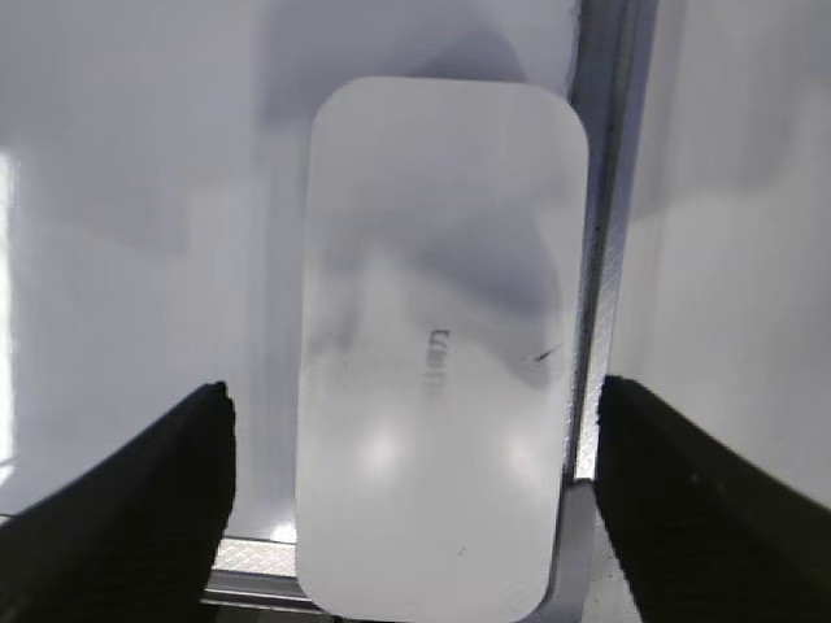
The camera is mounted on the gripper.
Tell me how much farther the gripper must advance to line up with the eraser at [443, 299].

2.8 centimetres

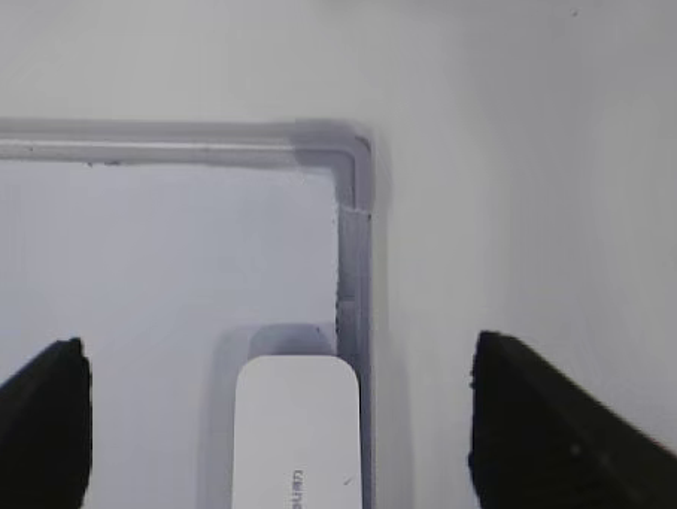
Tell me how much farther the gripper must advance to line up with the eraser at [297, 479].

19.5 centimetres

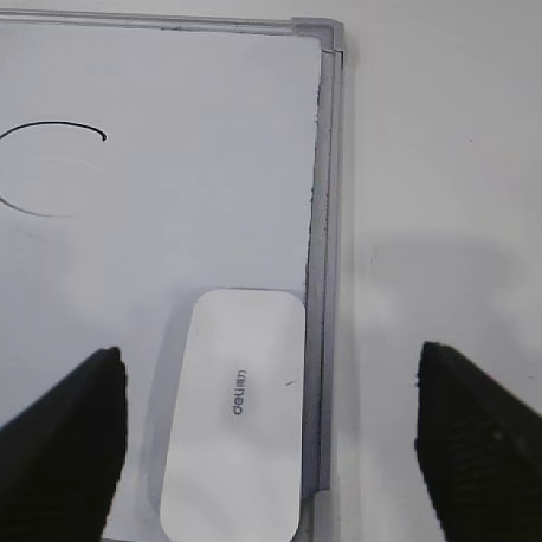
Tell me how much farther the gripper must advance to line up with the blackboard at [323, 213].

27.1 centimetres

